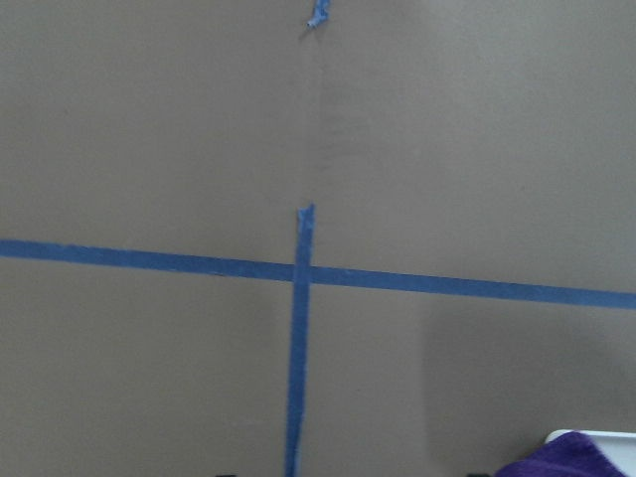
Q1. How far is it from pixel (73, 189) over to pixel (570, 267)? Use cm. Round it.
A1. 31 centimeters

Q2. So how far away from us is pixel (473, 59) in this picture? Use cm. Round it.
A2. 31 centimeters

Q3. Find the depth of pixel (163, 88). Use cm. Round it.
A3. 30 centimeters

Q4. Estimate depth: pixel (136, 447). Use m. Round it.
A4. 0.26 meters

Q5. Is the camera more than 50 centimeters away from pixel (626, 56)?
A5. no

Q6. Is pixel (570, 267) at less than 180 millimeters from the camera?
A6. no

